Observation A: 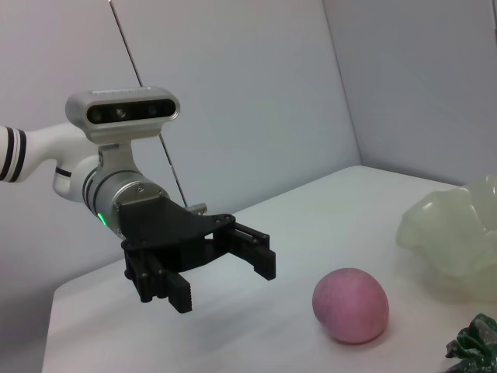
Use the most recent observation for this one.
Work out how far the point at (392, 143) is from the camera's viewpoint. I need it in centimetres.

82.3

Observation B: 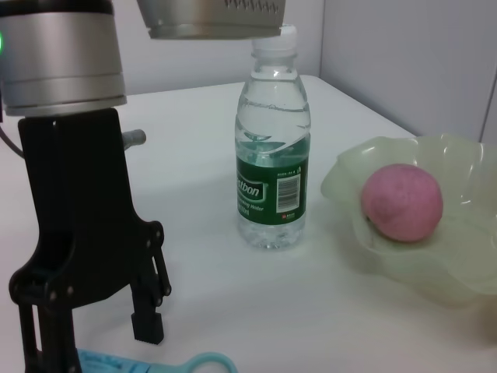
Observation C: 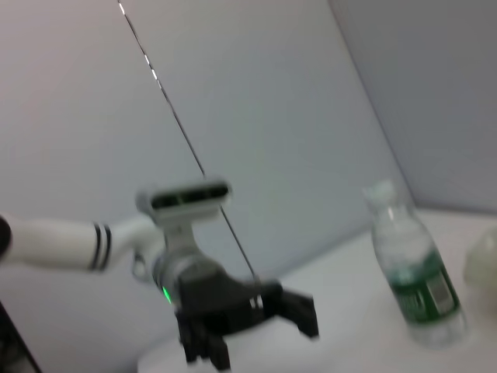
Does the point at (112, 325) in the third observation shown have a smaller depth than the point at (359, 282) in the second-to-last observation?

no

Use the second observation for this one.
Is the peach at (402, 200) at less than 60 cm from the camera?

yes

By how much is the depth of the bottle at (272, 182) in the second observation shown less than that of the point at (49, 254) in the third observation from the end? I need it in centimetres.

42.0

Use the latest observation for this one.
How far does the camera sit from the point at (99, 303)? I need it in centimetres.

81.0

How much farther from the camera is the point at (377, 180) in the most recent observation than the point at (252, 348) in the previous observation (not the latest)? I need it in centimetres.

64.3

